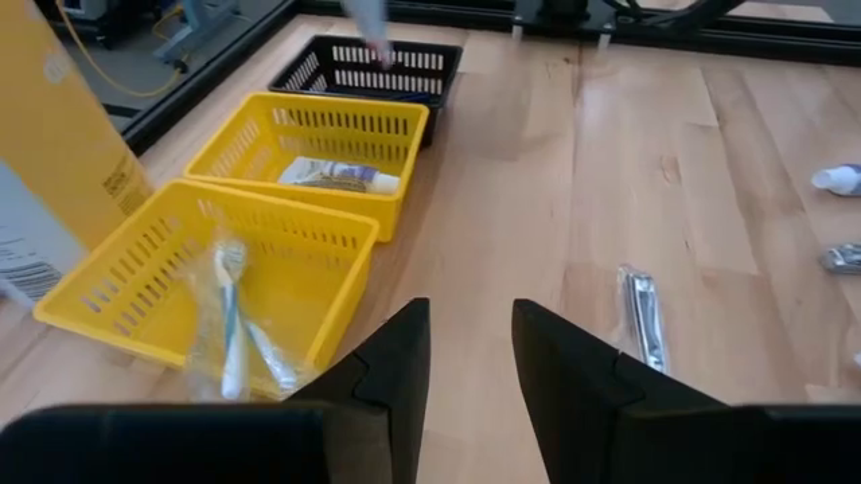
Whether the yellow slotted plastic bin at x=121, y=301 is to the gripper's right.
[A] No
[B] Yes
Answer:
[A]
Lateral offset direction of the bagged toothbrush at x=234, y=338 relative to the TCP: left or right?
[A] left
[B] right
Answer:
[A]
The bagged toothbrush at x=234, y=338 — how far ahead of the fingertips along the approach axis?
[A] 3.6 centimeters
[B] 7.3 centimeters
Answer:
[B]
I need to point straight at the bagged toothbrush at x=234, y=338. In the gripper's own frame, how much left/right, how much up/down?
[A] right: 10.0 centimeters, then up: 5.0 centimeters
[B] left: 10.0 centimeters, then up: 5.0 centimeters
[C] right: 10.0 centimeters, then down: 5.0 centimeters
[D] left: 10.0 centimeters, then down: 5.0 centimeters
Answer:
[D]
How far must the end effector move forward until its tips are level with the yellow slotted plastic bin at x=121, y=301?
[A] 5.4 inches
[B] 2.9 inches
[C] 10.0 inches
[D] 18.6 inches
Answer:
[A]
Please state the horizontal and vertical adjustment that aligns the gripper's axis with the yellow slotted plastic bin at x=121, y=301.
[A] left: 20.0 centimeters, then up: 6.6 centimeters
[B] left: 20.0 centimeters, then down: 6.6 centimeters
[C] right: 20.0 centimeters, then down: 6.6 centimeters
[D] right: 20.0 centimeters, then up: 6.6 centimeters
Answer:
[B]
